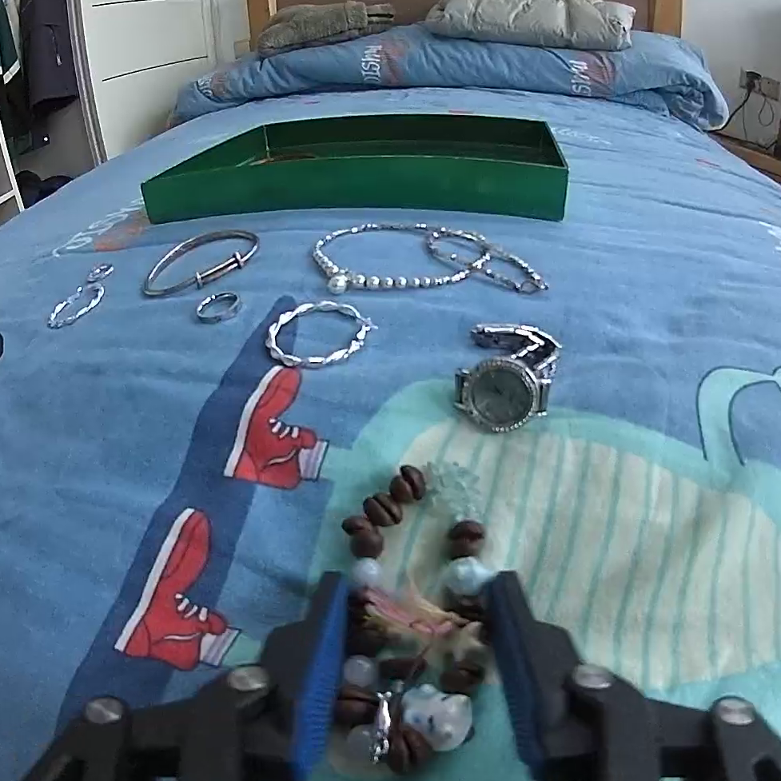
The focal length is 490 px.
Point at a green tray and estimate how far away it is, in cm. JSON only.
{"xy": [468, 164], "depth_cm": 25.2}
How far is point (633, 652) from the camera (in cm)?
10.2
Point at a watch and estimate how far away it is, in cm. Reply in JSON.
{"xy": [504, 391], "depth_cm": 14.9}
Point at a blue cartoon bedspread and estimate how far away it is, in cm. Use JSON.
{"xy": [771, 488], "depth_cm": 12.6}
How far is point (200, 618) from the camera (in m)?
0.112
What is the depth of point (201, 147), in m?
0.563
